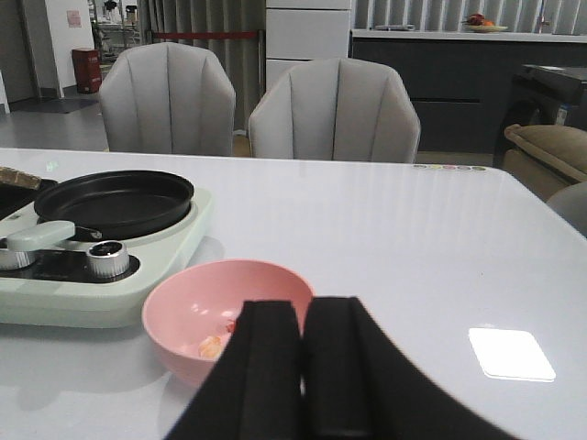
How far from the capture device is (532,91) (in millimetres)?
1932

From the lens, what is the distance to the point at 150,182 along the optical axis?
0.571 m

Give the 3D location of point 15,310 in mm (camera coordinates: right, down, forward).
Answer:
(-225, 82, 371)

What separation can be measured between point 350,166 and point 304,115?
0.503 m

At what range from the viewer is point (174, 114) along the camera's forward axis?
1.786 m

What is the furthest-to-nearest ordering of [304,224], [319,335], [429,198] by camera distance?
[429,198], [304,224], [319,335]

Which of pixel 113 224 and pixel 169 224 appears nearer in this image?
pixel 113 224

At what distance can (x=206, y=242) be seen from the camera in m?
0.571

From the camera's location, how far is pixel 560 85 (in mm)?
1736

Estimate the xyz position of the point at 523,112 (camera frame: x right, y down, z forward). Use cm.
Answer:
(100.2, -41.9, 196.5)

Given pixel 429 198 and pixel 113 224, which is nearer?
pixel 113 224

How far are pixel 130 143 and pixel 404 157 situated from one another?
1.050 m

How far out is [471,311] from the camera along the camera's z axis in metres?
0.450

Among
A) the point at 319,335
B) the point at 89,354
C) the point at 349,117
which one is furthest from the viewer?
the point at 349,117

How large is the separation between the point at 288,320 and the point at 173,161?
82.6cm

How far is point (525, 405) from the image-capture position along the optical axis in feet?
1.117

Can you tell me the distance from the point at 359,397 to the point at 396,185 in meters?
0.728

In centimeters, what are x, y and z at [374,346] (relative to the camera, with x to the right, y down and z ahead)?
(1.6, 2.6, 8.7)

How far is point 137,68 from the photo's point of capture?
171.1cm

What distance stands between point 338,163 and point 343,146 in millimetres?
471

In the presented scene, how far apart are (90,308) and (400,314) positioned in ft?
0.914

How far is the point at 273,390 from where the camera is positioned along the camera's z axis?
77 millimetres

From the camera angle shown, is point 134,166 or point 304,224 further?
point 134,166
